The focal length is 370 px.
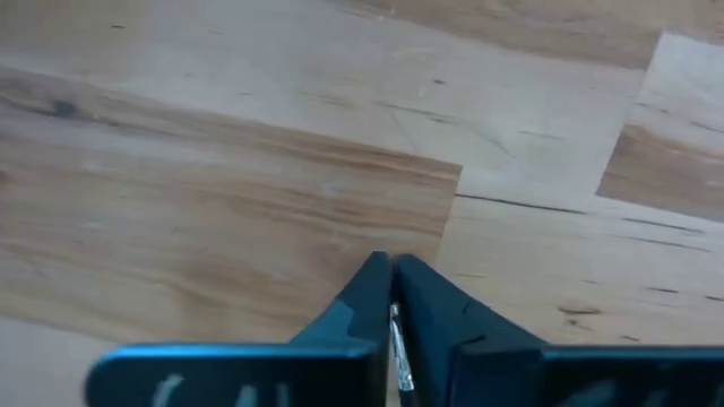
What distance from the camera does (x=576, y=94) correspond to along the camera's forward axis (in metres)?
0.093

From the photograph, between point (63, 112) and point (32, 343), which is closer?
point (63, 112)

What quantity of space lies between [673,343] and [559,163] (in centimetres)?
7.2

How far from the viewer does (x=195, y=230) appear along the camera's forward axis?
105 mm

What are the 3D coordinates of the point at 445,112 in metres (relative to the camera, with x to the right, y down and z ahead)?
(0.021, -0.025, 0.095)

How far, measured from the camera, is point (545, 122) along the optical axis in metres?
0.095

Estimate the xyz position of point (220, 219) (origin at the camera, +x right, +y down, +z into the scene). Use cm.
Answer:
(-4.1, 0.4, 10.4)

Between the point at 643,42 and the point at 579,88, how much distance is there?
18 mm

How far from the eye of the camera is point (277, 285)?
4.33 inches

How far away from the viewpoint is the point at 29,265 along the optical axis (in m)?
0.109

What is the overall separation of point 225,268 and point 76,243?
4.4 centimetres

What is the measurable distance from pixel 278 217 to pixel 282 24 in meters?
0.050

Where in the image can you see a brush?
[397, 351]

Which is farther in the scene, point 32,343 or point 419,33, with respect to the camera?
point 32,343

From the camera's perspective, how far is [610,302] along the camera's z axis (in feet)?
0.362

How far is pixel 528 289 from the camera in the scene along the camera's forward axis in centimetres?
11.0

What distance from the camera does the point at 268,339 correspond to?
11.5 centimetres
